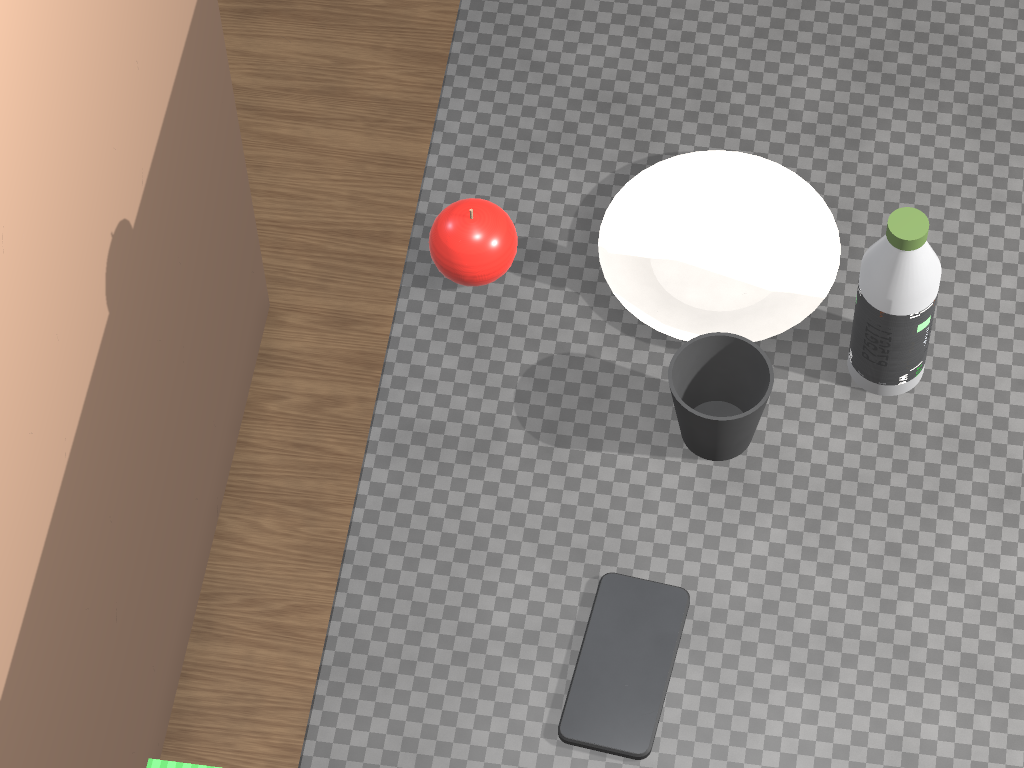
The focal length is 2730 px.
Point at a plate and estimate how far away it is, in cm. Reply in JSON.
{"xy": [719, 246], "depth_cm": 218.6}
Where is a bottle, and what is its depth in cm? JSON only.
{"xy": [895, 307], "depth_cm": 200.9}
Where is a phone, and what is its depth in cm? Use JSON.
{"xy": [624, 666], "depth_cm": 197.6}
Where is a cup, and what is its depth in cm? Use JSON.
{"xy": [719, 393], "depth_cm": 209.8}
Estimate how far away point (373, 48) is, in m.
3.279
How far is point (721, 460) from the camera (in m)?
2.079
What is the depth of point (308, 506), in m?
2.928
